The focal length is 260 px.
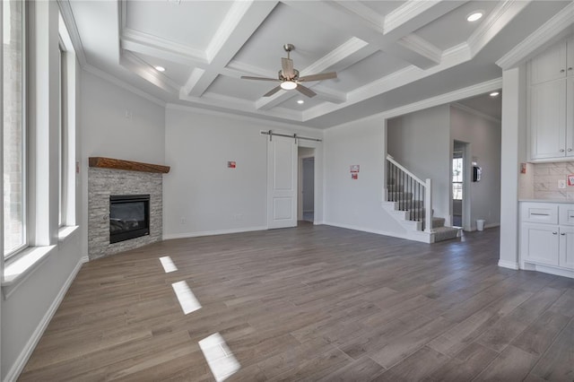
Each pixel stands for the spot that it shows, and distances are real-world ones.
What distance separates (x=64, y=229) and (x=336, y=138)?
658cm

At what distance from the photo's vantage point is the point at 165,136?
5727mm

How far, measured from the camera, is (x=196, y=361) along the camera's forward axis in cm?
174

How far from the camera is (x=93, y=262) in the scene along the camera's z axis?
3.97 meters

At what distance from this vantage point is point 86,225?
3975 millimetres

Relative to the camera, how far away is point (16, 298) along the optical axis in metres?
1.70

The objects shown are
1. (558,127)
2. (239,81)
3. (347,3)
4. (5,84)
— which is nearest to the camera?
(5,84)

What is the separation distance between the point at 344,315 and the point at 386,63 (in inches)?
155

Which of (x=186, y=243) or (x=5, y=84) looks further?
(x=186, y=243)

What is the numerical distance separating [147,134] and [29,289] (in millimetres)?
3862

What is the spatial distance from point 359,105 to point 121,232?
540cm

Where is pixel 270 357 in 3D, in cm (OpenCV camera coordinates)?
(-11, 114, 179)

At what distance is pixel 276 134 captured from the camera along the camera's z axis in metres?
7.32

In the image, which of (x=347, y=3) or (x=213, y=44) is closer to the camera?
(x=347, y=3)

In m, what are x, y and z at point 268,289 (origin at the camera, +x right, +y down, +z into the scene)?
(-0.21, 1.12, 2.97)

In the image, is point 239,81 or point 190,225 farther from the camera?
point 190,225

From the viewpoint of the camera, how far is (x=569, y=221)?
3248 millimetres

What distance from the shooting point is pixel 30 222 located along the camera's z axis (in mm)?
2176

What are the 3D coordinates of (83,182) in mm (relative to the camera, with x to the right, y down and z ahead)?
(-3039, -127, 3904)

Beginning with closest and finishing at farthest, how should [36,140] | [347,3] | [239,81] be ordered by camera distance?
[36,140]
[347,3]
[239,81]

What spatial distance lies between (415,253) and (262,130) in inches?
186

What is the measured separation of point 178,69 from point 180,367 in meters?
4.56

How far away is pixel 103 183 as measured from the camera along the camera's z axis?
424cm
